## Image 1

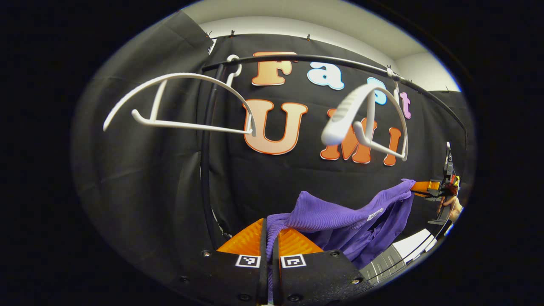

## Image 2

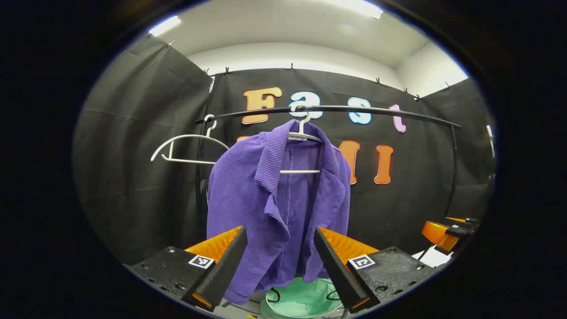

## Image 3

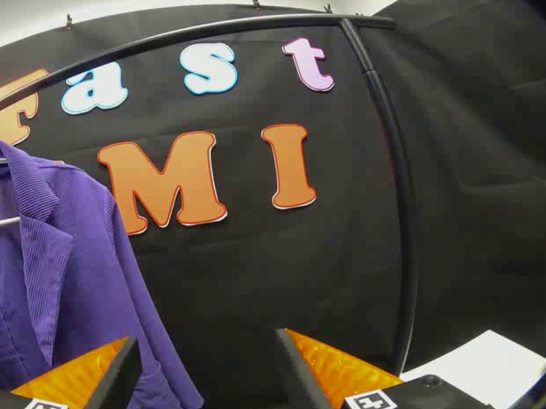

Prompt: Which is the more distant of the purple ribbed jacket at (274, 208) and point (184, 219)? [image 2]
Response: point (184, 219)

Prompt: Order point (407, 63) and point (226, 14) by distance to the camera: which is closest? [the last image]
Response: point (226, 14)

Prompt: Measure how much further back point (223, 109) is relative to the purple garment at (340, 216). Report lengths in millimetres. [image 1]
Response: 557 millimetres

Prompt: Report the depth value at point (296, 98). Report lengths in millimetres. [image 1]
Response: 625 millimetres

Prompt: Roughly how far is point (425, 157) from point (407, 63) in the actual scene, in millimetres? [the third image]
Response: 574 millimetres

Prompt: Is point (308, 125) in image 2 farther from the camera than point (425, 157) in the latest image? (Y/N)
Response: N

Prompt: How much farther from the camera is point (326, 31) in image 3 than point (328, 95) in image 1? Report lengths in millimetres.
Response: 474 millimetres

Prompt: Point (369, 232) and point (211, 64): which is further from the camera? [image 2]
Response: point (211, 64)

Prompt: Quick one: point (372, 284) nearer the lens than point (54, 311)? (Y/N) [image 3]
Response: N

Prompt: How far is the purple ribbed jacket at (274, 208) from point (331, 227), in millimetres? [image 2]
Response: 206 millimetres

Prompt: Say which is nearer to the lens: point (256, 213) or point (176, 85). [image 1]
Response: point (176, 85)

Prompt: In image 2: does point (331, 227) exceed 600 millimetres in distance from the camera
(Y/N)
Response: N

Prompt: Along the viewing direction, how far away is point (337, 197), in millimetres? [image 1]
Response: 726 millimetres

